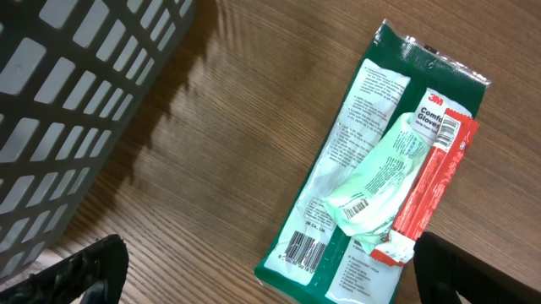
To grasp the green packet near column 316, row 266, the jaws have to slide right.
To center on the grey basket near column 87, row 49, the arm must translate left.
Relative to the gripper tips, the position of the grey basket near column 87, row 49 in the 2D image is higher.
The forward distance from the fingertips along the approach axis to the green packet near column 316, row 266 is 4.8 in.
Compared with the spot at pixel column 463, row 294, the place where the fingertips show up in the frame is higher.
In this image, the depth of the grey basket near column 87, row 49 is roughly 6.6 in.
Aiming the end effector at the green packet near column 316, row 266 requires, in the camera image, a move down.
